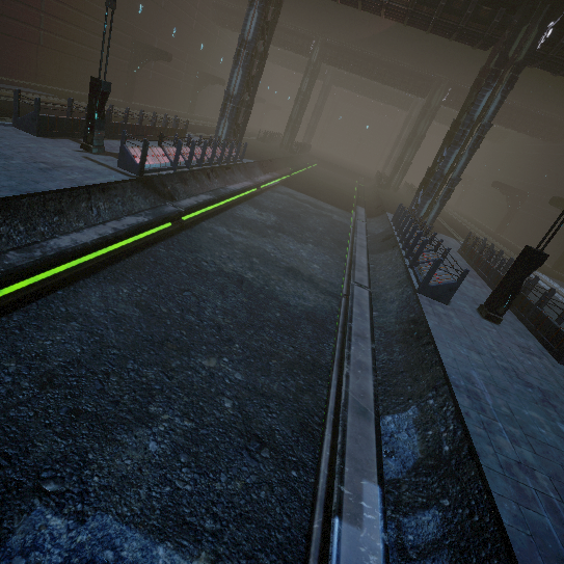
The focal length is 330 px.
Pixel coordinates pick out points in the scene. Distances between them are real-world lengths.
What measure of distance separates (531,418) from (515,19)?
2147cm

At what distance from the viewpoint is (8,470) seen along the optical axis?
12.6ft

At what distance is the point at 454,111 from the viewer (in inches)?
1878

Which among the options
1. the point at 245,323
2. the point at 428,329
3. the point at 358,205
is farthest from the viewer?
the point at 358,205

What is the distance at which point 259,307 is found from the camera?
8761mm

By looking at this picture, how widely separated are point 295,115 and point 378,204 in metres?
17.0

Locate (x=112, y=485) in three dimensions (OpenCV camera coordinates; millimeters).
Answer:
(-2069, 2460, 4106)

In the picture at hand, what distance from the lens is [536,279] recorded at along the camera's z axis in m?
13.5

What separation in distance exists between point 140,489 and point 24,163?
29.9ft

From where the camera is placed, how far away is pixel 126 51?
2633 centimetres

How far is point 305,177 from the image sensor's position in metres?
33.2

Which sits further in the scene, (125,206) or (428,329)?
(125,206)

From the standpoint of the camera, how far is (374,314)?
10.6 m

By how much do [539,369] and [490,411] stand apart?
12.2 feet

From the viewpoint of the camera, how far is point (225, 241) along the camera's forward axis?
11.8m

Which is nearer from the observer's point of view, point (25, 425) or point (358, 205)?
point (25, 425)

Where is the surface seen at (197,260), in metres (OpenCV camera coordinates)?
(-2.54, -0.68, 9.83)

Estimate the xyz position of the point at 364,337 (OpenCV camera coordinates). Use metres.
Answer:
(1.89, 1.25, 7.90)

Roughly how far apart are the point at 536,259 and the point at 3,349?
12.7 metres

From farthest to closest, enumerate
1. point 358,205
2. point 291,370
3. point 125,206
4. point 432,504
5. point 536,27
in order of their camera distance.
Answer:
point 358,205 → point 536,27 → point 125,206 → point 291,370 → point 432,504

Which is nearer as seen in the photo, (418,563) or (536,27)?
(418,563)

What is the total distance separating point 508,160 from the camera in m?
43.8

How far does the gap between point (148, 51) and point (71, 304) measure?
95.3ft
